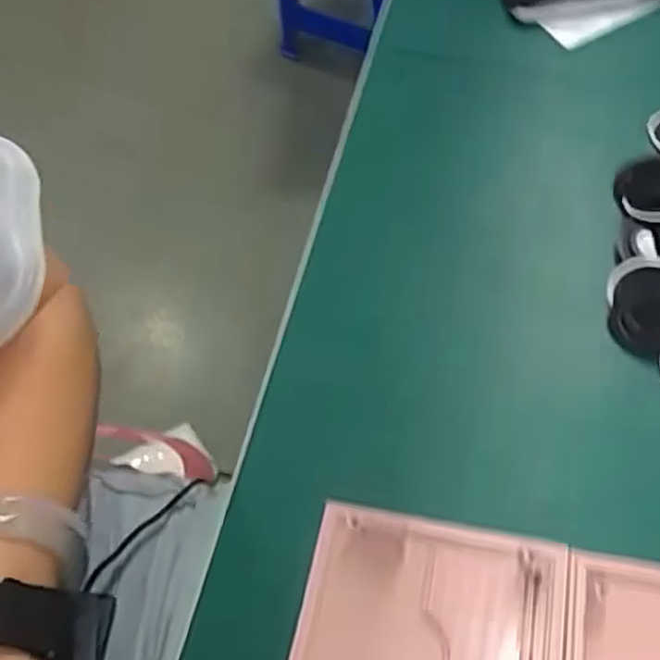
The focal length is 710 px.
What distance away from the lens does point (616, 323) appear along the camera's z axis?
36.0 cm

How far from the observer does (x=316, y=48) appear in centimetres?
162.3

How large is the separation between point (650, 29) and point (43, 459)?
0.463 meters

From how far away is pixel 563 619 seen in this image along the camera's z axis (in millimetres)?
297

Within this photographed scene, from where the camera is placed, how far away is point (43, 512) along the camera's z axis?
305 millimetres

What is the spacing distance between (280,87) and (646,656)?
1.672m

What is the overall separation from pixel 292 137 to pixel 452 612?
167.8 centimetres

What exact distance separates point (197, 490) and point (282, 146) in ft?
4.938

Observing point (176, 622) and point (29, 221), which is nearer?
point (29, 221)

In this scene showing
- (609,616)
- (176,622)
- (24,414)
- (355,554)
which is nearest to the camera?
(609,616)

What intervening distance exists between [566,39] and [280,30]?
1.330 meters

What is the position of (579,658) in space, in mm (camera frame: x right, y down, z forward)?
(101, 130, 291)

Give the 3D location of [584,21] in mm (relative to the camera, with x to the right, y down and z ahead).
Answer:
(181, -219, 474)

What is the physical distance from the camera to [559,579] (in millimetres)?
302

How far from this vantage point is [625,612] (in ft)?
0.967

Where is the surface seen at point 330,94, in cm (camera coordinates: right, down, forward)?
(0.4, -57.6, 169.5)

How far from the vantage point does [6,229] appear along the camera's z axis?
0.299 metres

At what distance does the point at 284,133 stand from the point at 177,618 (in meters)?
1.576

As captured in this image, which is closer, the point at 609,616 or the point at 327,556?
the point at 609,616

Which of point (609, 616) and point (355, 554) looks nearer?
point (609, 616)

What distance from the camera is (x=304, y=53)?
1.653m

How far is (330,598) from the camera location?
0.321 m

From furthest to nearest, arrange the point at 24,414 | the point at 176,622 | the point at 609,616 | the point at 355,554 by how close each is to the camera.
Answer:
the point at 176,622, the point at 24,414, the point at 355,554, the point at 609,616
